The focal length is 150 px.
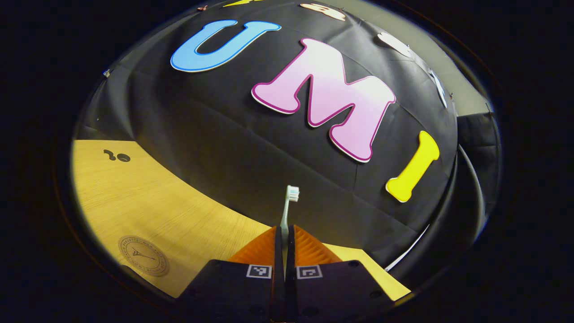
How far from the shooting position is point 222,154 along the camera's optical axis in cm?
34.3

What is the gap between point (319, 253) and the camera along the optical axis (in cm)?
8.4

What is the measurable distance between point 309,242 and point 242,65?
427 millimetres

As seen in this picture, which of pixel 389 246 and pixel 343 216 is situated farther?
pixel 389 246

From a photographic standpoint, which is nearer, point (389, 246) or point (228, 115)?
point (228, 115)

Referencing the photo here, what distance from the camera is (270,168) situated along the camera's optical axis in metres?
0.36

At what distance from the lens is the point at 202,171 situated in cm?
35.7

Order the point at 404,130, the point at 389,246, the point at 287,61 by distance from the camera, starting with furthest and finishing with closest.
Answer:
1. the point at 389,246
2. the point at 404,130
3. the point at 287,61

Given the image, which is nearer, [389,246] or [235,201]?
[235,201]

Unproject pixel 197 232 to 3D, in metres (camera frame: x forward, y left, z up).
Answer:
(0.226, 0.186, -0.159)

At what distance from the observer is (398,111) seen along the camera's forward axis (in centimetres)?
33.4

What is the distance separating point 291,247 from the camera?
0.313ft

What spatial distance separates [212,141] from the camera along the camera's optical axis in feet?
1.09

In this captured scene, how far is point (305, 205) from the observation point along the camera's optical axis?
0.39 metres

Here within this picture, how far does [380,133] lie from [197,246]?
0.54 m

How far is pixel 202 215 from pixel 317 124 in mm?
385

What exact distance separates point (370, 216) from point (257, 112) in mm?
516

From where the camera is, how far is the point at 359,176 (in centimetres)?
37.2

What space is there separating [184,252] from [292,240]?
8.14 inches

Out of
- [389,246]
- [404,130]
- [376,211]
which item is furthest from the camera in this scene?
[389,246]

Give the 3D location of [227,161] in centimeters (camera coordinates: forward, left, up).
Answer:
(34.9, 15.4, 1.0)

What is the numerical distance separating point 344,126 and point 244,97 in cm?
26.2

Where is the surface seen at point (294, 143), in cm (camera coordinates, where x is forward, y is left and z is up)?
(34.4, -2.0, 5.9)
